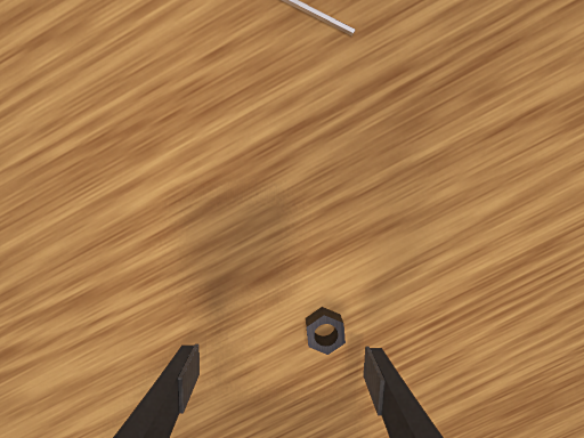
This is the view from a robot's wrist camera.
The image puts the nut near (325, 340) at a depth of 163 mm.
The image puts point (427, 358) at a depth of 171 mm.
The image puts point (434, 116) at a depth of 150 mm.
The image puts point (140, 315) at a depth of 164 mm.
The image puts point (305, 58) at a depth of 145 mm.
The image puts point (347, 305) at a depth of 165 mm.
